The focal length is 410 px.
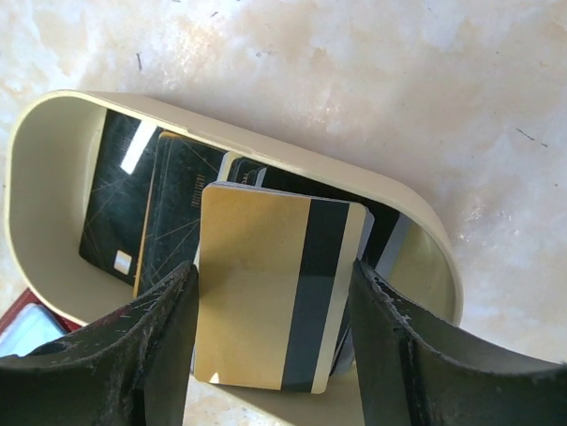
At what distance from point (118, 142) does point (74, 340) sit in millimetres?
128

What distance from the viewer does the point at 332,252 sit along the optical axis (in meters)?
0.138

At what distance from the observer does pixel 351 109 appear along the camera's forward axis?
16.5cm

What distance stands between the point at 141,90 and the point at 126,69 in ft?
0.040

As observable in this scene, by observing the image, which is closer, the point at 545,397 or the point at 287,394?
the point at 545,397

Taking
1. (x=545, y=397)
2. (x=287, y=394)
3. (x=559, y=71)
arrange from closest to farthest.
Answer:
(x=545, y=397), (x=559, y=71), (x=287, y=394)

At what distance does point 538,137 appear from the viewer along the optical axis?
0.482ft

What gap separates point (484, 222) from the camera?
160 millimetres

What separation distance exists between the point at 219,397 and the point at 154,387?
6.14 inches

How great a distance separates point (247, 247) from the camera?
5.43 inches

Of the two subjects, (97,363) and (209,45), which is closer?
(97,363)

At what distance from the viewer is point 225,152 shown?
166 mm

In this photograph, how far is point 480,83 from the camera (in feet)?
0.487

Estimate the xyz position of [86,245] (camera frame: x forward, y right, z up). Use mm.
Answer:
(210, -102, -17)

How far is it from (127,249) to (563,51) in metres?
0.200

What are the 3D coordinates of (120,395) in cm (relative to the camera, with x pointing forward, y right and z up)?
(6.7, -2.7, -3.0)

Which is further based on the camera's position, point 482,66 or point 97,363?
point 482,66

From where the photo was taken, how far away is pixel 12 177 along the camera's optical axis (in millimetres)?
174

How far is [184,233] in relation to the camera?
0.180 m

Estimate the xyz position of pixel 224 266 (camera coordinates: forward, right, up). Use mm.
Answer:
(141, -20, -18)

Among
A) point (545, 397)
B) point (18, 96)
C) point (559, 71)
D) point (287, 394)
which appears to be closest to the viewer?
point (545, 397)

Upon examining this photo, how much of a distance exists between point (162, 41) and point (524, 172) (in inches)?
6.37

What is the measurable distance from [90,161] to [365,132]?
0.135 meters
